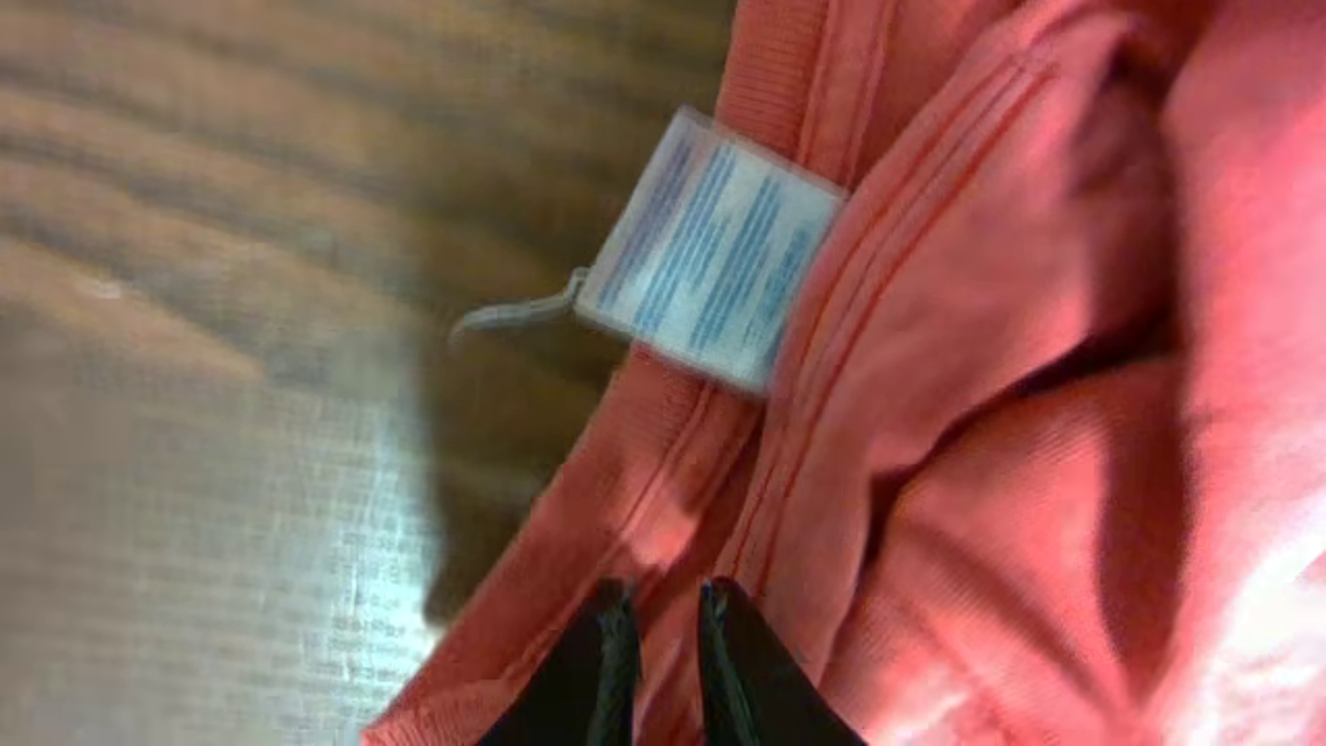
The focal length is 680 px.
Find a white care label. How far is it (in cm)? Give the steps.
Location: (709, 249)
Edge pixels: (665, 354), (766, 152)
Apparent size = √((766 - 665)² + (354 - 152)²) = 226 px
Actual size ≈ 3.6 cm
Depth = focal length × actual size / apparent size = 680 × 3.6 / 226 = 10.8 cm
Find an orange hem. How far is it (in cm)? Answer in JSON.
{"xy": [829, 521], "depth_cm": 10.2}
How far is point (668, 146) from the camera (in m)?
0.106
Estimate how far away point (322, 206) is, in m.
0.103
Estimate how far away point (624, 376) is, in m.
0.111
